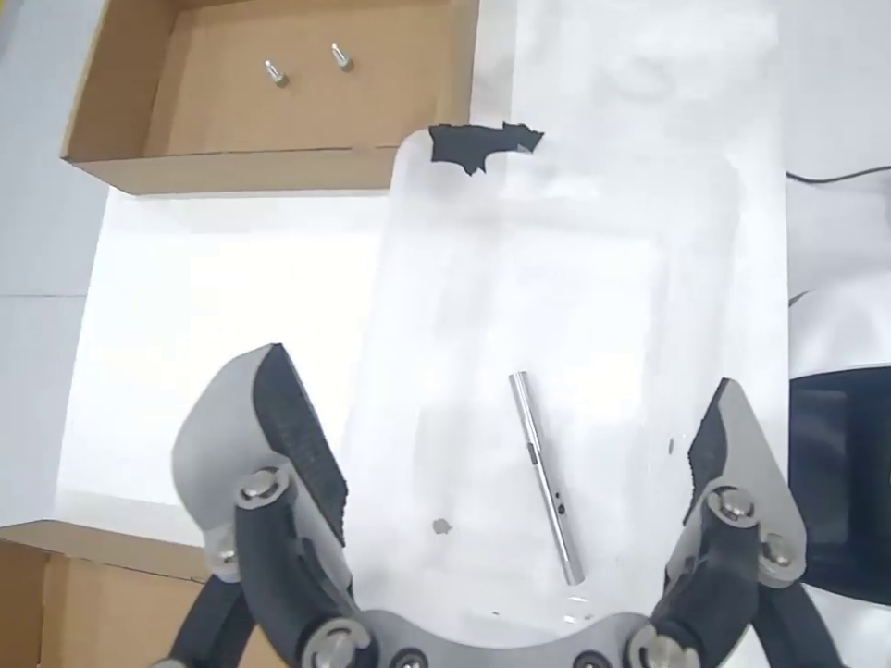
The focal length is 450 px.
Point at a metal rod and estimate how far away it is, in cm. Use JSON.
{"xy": [550, 491], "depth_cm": 31.8}
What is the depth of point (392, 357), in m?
0.35
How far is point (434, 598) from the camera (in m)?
0.32
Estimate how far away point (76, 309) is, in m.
1.10
